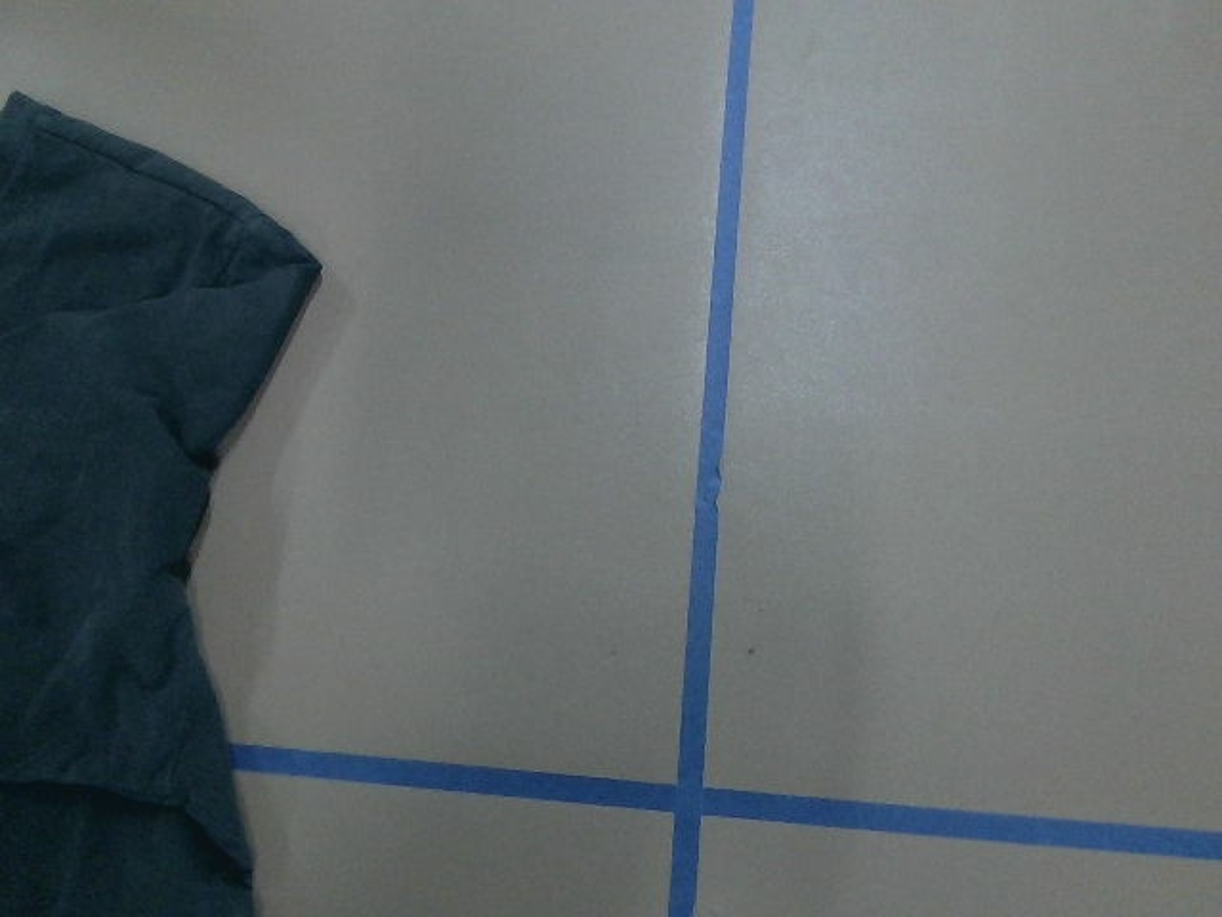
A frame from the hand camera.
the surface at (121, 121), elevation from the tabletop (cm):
0.0
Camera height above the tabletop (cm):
35.9
